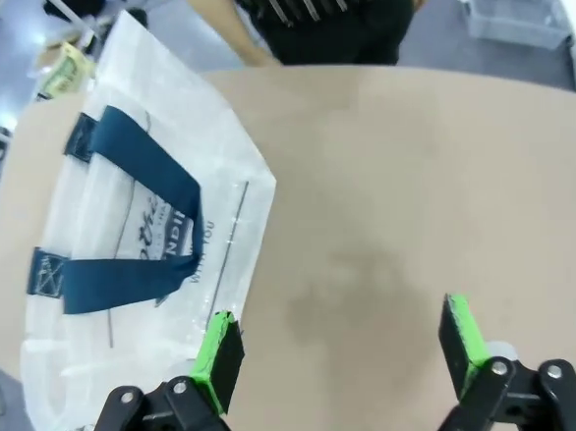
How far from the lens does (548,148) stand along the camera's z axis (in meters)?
0.424

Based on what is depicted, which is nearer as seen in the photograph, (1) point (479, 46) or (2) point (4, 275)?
(2) point (4, 275)

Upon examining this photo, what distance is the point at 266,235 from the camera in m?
0.472

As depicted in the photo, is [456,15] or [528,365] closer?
[528,365]

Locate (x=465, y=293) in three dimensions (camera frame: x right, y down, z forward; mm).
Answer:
(220, 93, 400)

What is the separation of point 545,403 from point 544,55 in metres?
2.100

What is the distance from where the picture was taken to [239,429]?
40.2 cm

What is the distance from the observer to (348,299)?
428mm

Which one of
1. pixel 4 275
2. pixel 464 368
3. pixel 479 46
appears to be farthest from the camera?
pixel 479 46

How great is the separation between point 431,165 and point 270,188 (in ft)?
0.719

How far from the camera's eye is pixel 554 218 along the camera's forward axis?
39.9 centimetres

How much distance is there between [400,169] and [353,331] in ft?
0.718

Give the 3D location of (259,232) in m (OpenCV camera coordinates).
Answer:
(-0.038, 0.022, 0.472)

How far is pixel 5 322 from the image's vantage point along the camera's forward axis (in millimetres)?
520

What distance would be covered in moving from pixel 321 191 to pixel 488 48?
1.651 m

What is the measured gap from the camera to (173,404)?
8.1cm

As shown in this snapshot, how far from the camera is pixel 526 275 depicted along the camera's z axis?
389mm

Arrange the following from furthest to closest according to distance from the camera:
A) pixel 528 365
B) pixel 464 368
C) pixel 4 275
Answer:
pixel 4 275 > pixel 528 365 > pixel 464 368

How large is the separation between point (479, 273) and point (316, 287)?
0.686ft

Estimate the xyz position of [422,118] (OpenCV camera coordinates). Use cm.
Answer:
(19.1, -13.9, 47.5)

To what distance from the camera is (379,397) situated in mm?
385

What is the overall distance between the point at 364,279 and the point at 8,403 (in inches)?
92.92
